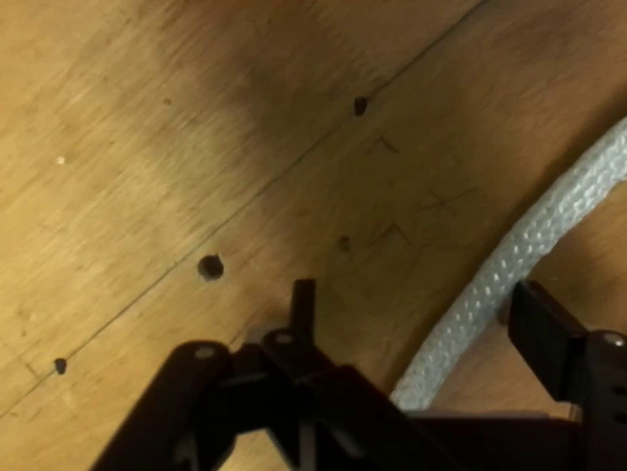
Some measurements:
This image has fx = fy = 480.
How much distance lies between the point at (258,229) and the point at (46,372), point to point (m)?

0.100 metres

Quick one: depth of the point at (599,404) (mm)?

88 millimetres

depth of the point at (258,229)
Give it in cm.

17.3 centimetres

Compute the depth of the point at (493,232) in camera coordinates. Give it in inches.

6.6 inches

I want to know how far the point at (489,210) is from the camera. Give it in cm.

16.6 centimetres

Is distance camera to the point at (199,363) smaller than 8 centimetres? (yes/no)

no

